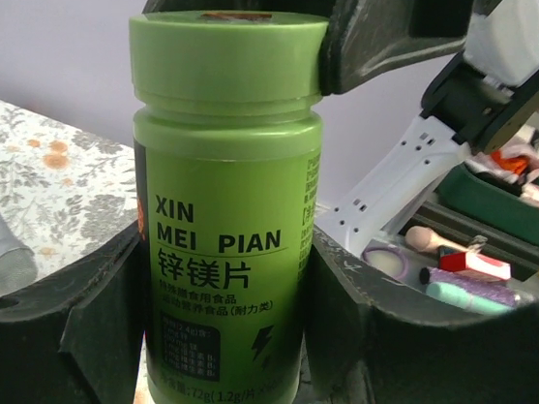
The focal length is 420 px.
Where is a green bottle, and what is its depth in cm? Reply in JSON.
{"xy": [224, 259], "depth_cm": 9.8}
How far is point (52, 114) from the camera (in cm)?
80.6
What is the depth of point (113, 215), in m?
0.637
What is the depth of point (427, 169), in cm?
45.8
